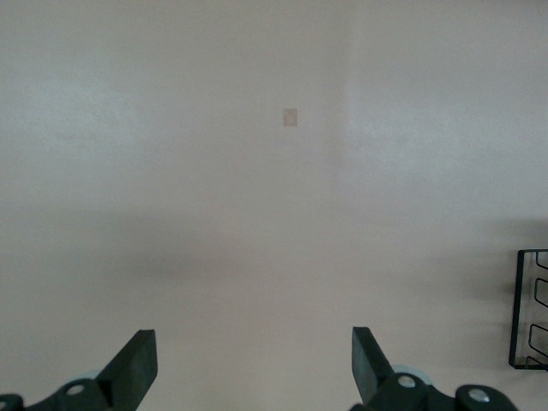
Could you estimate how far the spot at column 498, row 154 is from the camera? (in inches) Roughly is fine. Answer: ~23 inches.
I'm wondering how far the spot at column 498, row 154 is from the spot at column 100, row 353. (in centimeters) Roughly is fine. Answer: ~80 centimeters.
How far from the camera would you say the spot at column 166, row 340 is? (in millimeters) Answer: ~610 millimeters.
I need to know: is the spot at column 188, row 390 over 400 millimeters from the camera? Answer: Yes.
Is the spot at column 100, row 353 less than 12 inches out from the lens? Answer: No.
